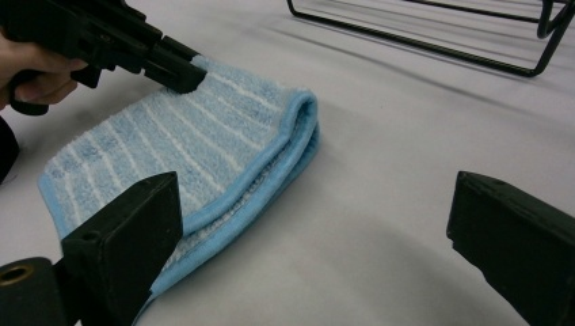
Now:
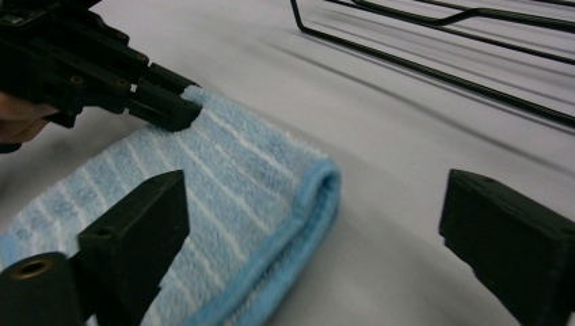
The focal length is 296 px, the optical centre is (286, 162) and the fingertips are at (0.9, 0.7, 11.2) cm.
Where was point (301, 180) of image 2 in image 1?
[286, 107]
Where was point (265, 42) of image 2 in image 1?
[262, 26]
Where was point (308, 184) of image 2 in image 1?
[291, 107]
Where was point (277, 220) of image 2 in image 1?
[267, 141]
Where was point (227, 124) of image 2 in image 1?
[228, 80]
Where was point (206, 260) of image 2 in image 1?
[210, 176]
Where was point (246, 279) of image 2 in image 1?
[241, 182]
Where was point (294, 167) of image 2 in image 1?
[282, 103]
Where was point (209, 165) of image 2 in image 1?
[213, 112]
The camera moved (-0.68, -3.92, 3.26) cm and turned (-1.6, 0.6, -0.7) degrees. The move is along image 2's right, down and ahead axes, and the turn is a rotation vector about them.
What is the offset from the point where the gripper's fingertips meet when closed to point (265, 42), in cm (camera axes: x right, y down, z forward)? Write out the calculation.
In image 1: (262, 26)
Lens distortion: small
Without the rotation = (262, 26) rotated by (1.6, -0.6, 0.7) degrees = (260, 15)
Shift in y = 15 - 42 = -27 px
Pixels from centre = 15 - 162 = -147 px
Depth = (focal length × move down - pixels from centre × move ahead) / shift = (296 × (-3.92) - (-147) × 3.26) / (-27) = (-1160.32 - (-479.22)) / (-27) = -681.1 / (-27) = 25.2 cm
Right of the camera = (x - centre x) × depth / focal length = (265 - 286) × 25.2 / 296 = -1.8 cm
Down from the camera = (y - centre y) × depth / focal length = (42 - 162) × 25.2 / 296 = -10.2 cm
From the fingertips = (right, down, depth) - fingertips = (-1.8, -10.2, 25.2) - (0.9, 0.7, 11.2) = (-2.7, -10.9, 14.0) cm
Between the fingers? no
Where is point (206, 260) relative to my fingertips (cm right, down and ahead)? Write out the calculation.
In image 1: (210, 176)
Lens distortion: small
Without the rotation = (210, 176) rotated by (1.6, -0.6, 0.7) degrees = (207, 167)
Shift in y = 167 - 260 = -93 px
Pixels from centre = 167 - 162 = 5 px
Depth = (focal length × move down - pixels from centre × move ahead) / shift = (296 × (-3.92) - 5 × 3.26) / (-93) = (-1160.32 - 16.3) / (-93) = -1176.62 / (-93) = 12.7 cm
Right of the camera = (x - centre x) × depth / focal length = (206 - 286) × 12.7 / 296 = -3.4 cm
Down from the camera = (y - centre y) × depth / focal length = (260 - 162) × 12.7 / 296 = 4.2 cm
From the fingertips = (right, down, depth) - fingertips = (-3.4, 4.2, 12.7) - (0.9, 0.7, 11.2) = (-4.3, 3.5, 1.5) cm
Between the fingers? no
